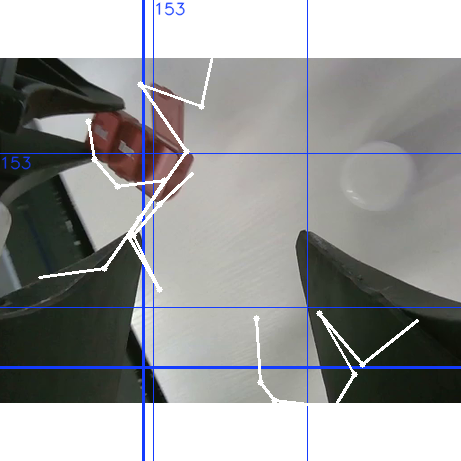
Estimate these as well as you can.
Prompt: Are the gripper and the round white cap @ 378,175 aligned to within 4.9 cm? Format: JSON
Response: {"value": false}

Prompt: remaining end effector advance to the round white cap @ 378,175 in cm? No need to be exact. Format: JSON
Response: {"value_cm": 7}

